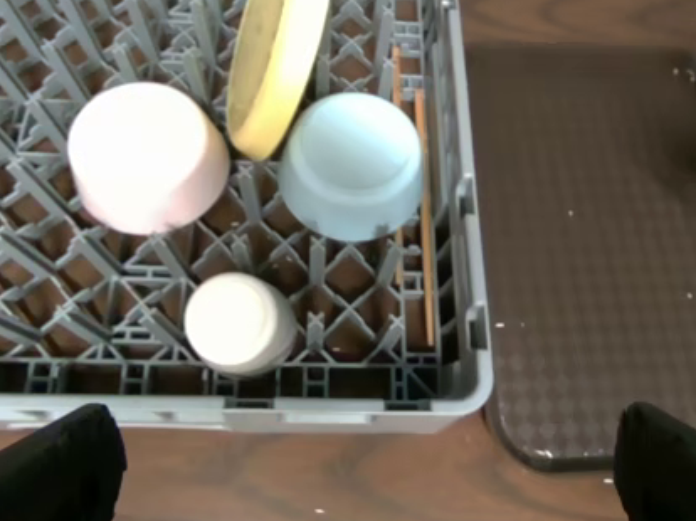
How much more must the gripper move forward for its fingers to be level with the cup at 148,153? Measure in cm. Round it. 30 cm.
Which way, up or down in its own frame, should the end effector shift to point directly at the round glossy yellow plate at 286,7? Up.
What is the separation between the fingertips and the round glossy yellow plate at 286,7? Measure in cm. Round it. 31 cm.
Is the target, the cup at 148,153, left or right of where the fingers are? Left.
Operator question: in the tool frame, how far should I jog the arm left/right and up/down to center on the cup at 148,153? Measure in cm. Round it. 15 cm to the left; 4 cm down.
